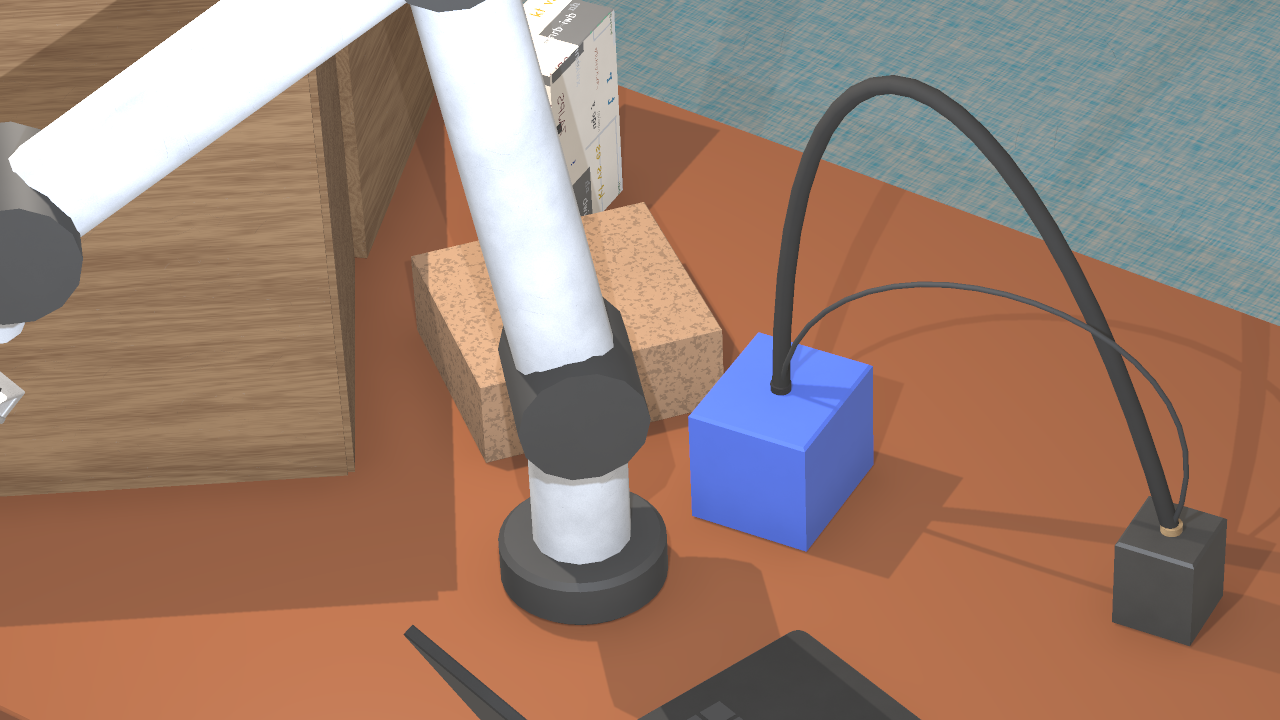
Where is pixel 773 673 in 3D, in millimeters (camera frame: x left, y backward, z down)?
(-83, -2769, 195)

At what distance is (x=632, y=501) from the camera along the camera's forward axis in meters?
2.871

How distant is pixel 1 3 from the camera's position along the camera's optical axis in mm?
2718

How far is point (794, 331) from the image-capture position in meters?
3.065

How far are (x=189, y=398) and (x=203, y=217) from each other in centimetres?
14.7

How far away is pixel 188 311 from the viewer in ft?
9.411

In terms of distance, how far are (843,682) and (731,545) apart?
16.4 centimetres

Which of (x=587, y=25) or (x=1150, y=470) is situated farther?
(x=587, y=25)

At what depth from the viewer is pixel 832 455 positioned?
2.871 meters

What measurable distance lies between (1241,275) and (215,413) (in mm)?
1606

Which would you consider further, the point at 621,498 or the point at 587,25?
the point at 587,25

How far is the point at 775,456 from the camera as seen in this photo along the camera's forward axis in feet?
9.319

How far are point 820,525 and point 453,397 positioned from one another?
288 millimetres

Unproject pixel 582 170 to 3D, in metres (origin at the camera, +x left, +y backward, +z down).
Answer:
(0.041, -3.133, -0.134)

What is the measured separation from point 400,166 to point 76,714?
596mm

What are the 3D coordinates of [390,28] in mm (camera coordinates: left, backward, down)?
(177, -3151, -235)

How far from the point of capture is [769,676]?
2.767m

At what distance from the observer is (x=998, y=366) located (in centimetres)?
302.6

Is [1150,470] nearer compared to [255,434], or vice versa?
[1150,470]

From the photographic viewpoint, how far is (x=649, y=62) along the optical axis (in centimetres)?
460.0

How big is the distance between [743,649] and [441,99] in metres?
0.427
